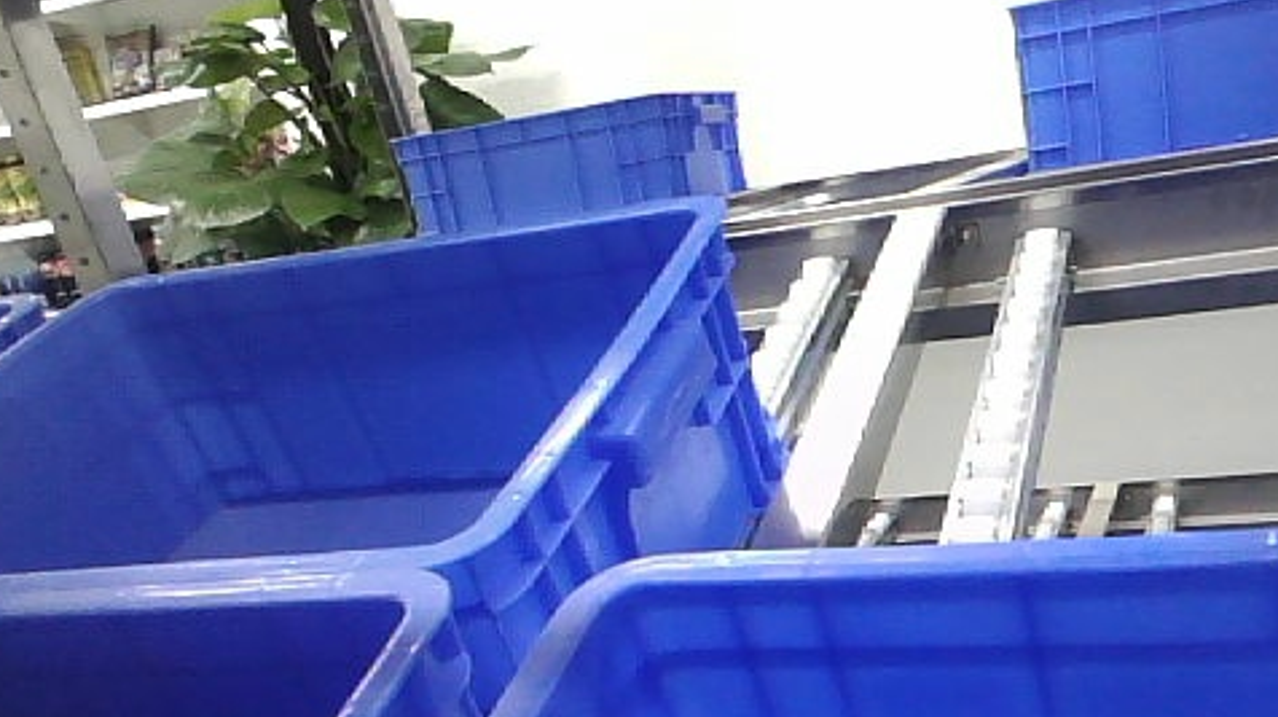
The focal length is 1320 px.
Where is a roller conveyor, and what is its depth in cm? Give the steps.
Location: (1010, 379)
Opposite edges: (980, 381), (1048, 397)
Size in the image = √((1048 - 980)² + (397 - 381)²) = 70 px
Actual size ≈ 4.3 cm
Distance = focal length · actual size / size in the image = 1320 · 4.3 / 70 = 81.1 cm
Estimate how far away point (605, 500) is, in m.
0.555
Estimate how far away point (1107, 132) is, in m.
1.340
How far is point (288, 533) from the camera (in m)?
0.849
